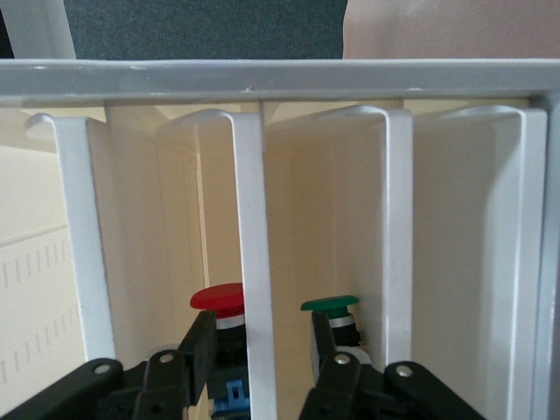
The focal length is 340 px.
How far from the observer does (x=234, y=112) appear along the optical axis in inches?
5.52

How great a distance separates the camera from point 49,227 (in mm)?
217

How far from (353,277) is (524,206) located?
101mm

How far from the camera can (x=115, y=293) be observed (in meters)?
0.141

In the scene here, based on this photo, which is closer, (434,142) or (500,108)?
(500,108)

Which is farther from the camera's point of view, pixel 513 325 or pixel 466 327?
pixel 466 327

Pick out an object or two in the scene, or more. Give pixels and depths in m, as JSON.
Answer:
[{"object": "red-capped button", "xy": [217, 299], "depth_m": 0.180}, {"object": "green-capped switch", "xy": [333, 308], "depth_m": 0.218}]

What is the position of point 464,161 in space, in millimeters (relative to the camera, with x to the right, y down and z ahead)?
(109, -31, 202)

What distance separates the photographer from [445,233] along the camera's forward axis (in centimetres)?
22.6

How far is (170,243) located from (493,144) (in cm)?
21.4

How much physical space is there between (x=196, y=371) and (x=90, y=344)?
0.046m

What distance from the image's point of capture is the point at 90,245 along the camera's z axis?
0.132 m

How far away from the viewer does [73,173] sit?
0.128 meters

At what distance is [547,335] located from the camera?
16.5 cm

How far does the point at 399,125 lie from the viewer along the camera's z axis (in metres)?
0.147

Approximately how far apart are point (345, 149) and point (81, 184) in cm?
15.4

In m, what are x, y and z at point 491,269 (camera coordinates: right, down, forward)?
(0.115, 0.031, 0.186)

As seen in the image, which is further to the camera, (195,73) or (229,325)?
(229,325)
